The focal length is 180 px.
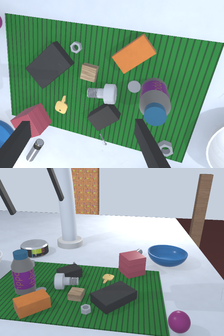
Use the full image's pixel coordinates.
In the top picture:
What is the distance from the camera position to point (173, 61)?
322 mm

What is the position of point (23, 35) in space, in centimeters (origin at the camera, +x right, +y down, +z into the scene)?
(-18.4, -10.2, 35.8)

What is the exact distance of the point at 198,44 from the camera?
1.000ft

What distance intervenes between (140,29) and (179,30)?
63 millimetres

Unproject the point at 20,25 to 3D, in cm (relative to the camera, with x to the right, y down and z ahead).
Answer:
(-18.8, -12.1, 35.2)

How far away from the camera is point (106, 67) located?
0.349 meters

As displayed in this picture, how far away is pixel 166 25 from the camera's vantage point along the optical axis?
30.5cm

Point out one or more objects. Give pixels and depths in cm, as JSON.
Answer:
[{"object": "block", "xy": [89, 72], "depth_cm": 34.1}, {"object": "coin", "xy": [134, 86], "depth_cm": 35.0}, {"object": "box", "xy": [134, 53], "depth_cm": 30.2}, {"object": "bolt", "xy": [104, 94], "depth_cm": 32.9}, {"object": "bottle", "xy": [154, 101], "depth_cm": 26.6}, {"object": "nut", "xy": [73, 48], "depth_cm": 34.1}]

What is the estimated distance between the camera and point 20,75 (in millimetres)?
396

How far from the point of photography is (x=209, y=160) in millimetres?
327

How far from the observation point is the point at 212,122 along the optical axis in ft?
1.153

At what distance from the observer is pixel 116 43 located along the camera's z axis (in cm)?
32.8
